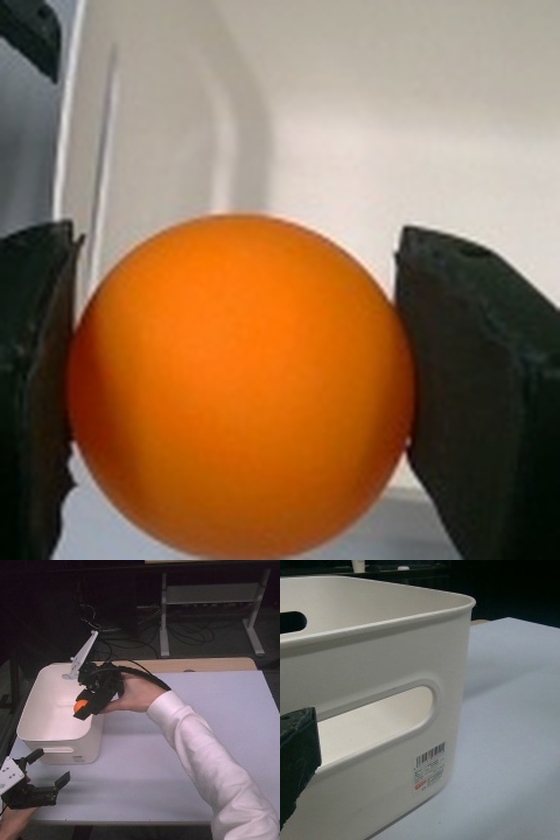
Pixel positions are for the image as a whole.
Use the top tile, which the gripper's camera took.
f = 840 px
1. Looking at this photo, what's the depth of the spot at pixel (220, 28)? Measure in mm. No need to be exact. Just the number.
306
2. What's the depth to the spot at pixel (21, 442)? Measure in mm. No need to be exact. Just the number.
71
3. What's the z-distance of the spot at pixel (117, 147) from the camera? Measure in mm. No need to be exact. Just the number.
262
